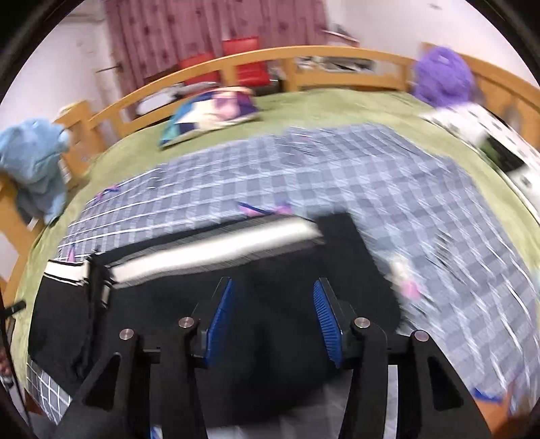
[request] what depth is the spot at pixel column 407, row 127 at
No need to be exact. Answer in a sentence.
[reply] The spot at pixel column 407, row 127 sits 20 inches from the camera.
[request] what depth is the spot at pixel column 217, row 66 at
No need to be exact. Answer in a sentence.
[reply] The spot at pixel column 217, row 66 sits 27 inches from the camera.
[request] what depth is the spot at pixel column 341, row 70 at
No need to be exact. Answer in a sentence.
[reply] The spot at pixel column 341, row 70 sits 56 inches from the camera.
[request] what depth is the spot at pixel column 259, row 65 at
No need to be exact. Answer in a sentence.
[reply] The spot at pixel column 259, row 65 sits 60 inches from the camera.
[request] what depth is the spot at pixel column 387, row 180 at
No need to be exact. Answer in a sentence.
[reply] The spot at pixel column 387, row 180 sits 12 inches from the camera.
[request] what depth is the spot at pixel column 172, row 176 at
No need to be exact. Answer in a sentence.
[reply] The spot at pixel column 172, row 176 sits 17 inches from the camera.
